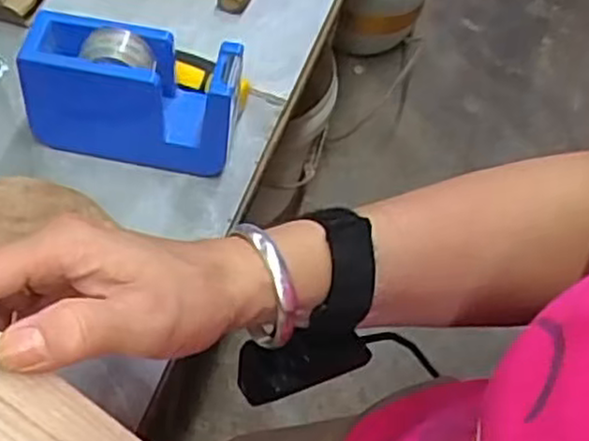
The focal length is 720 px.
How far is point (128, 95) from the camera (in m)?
0.429
